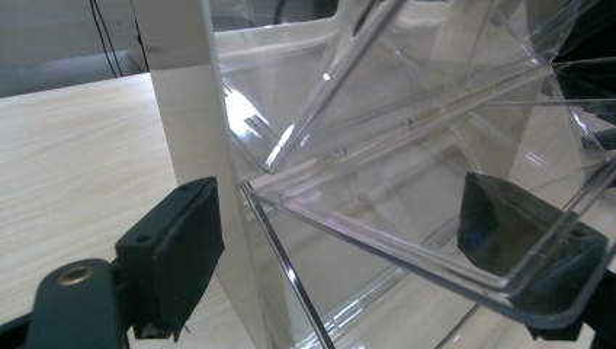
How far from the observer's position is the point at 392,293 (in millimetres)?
220

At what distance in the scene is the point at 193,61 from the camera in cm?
9.2

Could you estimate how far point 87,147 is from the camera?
0.295m

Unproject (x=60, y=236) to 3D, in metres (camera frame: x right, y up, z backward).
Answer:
(-0.179, -0.044, -0.225)

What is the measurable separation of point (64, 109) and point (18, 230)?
0.162 meters

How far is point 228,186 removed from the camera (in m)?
0.099

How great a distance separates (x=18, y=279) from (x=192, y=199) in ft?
0.670

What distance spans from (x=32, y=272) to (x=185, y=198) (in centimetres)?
20.0

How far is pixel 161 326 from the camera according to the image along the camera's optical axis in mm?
67

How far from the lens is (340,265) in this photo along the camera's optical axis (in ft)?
0.761

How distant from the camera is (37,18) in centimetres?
115.6

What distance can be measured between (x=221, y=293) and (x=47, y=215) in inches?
5.93

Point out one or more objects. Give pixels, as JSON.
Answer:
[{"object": "cream side wall", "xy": [196, 131]}, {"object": "clear drawer", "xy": [407, 218]}]

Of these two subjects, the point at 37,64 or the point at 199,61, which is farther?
the point at 37,64

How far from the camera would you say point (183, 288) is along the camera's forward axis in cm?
7.5

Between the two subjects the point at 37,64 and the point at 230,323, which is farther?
the point at 37,64

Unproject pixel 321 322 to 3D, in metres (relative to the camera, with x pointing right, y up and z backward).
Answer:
(0.009, -0.094, -0.201)

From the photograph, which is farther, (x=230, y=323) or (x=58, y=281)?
(x=230, y=323)
